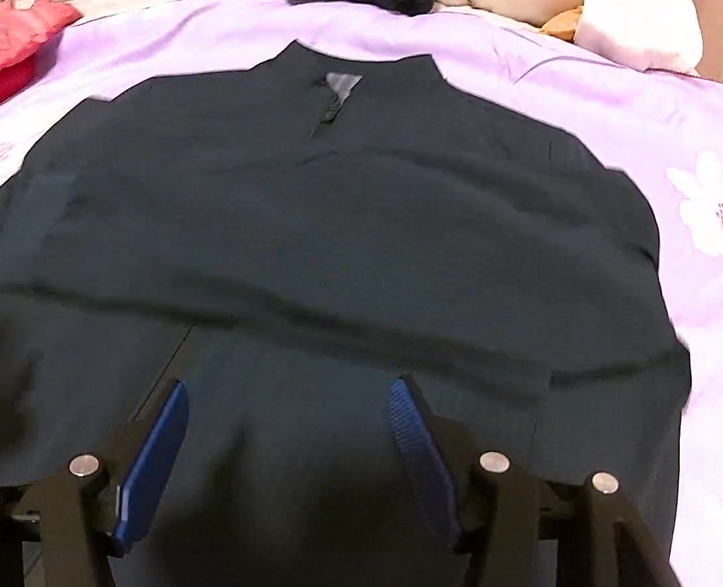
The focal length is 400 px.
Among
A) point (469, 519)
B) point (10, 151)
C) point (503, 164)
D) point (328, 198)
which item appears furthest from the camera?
point (10, 151)

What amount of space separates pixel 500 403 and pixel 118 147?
332 millimetres

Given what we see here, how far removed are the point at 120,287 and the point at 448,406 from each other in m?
0.18

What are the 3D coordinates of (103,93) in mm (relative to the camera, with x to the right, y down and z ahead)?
(-335, -272, 409)

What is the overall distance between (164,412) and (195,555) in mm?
79

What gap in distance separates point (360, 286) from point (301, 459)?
80mm

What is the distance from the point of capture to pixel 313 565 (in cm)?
12.6

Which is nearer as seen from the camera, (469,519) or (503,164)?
(469,519)

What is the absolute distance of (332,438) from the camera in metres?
0.16

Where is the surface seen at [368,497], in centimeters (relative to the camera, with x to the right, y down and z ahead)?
(0.5, 8.0, 14.5)

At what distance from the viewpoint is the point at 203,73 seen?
0.39 meters

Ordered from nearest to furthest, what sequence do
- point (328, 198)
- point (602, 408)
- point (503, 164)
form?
point (602, 408) < point (328, 198) < point (503, 164)

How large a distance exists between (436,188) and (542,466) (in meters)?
0.16

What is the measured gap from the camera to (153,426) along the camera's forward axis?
0.08 meters

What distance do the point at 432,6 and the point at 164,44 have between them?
0.39 m

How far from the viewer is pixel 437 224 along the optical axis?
210 mm

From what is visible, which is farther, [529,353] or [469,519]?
[529,353]

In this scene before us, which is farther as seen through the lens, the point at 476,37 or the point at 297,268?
the point at 476,37

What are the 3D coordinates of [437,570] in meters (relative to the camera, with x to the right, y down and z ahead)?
(0.034, 0.105, 0.126)

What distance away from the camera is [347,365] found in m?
0.18

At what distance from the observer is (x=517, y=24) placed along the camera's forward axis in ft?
1.51

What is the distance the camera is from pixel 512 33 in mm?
426

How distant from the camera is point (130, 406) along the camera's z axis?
0.16m
